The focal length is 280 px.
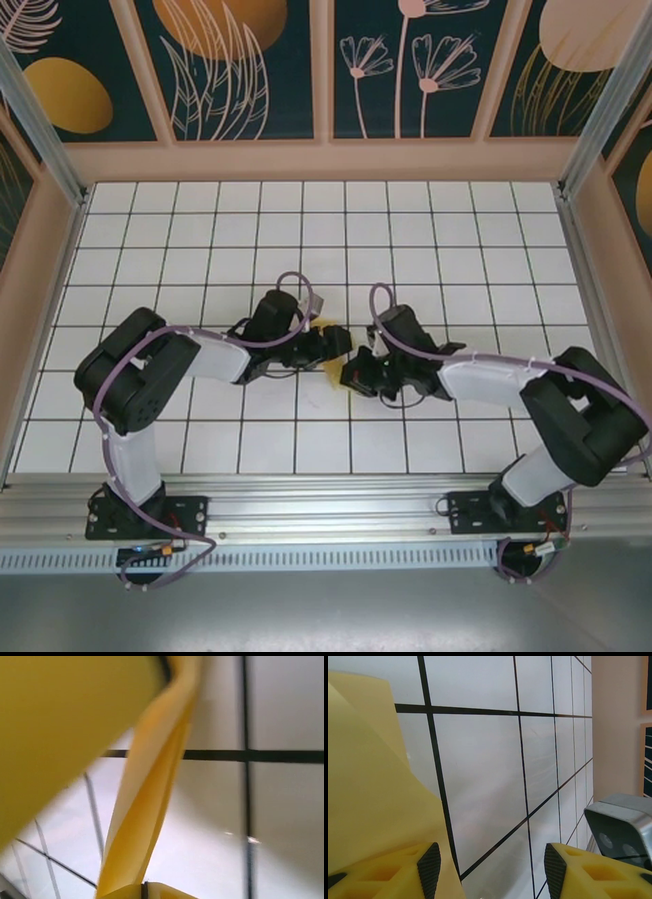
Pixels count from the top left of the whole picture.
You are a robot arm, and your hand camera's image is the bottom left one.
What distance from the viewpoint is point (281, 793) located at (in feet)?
0.299

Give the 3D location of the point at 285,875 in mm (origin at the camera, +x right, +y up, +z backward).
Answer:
(43, -34, -97)

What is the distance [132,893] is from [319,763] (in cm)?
6.5

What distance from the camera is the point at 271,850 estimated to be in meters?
0.098

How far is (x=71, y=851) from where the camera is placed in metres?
0.210

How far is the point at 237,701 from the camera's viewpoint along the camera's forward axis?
9.3 centimetres

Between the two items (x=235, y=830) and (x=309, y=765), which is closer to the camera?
(x=309, y=765)

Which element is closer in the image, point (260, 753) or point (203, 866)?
point (260, 753)

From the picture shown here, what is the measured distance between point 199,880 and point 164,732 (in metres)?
0.069

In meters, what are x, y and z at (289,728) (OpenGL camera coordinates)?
(0.037, 0.014, -0.085)

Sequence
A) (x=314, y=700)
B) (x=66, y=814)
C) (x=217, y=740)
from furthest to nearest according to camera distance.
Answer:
(x=66, y=814) → (x=217, y=740) → (x=314, y=700)

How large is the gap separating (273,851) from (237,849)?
1.4 centimetres

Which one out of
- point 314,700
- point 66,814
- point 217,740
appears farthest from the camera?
point 66,814

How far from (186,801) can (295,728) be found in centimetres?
5.0

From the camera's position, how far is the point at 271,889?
10.2 cm

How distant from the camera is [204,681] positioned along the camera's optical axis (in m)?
0.098

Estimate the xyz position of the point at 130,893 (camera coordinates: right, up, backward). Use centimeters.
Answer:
(-0.9, -3.4, -7.8)

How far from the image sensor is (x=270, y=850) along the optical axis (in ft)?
0.323

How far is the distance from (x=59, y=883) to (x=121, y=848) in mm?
177

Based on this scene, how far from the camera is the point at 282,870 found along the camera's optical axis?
3.83 inches

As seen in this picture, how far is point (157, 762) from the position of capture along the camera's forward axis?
0.104 m

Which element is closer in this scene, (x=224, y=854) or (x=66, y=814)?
(x=224, y=854)
